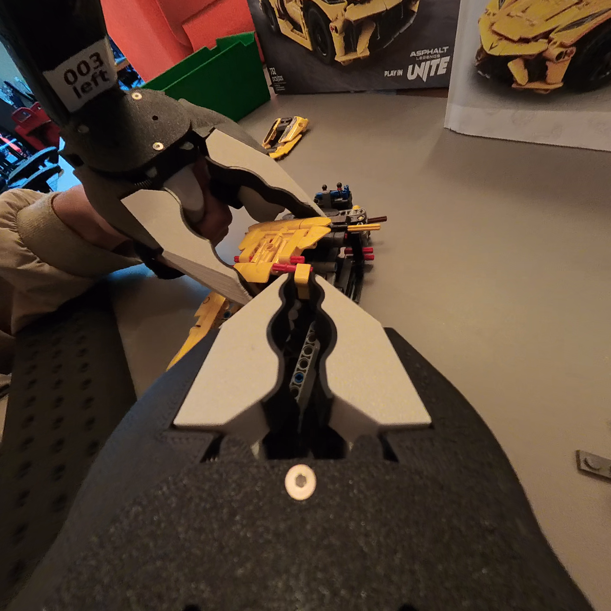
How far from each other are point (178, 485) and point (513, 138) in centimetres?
35.4

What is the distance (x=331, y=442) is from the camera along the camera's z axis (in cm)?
15.0

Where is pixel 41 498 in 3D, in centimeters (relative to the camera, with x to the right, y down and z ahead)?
(-17.3, 12.7, 16.8)

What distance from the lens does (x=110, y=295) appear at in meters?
0.329

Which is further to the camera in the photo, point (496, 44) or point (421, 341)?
point (496, 44)

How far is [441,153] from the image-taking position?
272mm

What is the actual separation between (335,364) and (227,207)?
18.3cm

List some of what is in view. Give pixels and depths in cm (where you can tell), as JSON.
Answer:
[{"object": "red pins", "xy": [284, 268]}, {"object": "small yellow sub-assembly", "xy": [287, 132], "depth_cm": 39.3}, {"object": "car box", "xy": [347, 43], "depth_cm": 38.0}, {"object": "small yellow connector", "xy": [302, 272], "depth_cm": 14.3}, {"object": "green bin", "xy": [214, 76], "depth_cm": 47.5}]

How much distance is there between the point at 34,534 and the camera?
0.512 feet

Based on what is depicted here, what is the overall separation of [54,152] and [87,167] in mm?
1565

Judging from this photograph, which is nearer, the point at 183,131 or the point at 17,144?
the point at 183,131

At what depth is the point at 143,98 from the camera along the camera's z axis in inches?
6.52

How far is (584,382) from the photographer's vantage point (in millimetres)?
133

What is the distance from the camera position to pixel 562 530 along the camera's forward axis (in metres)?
0.108

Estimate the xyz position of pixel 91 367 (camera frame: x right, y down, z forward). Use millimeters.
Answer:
(-196, 56, 235)

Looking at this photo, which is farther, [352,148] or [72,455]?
[352,148]

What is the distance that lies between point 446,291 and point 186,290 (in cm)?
25.4

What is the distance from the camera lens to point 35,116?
217.2 cm
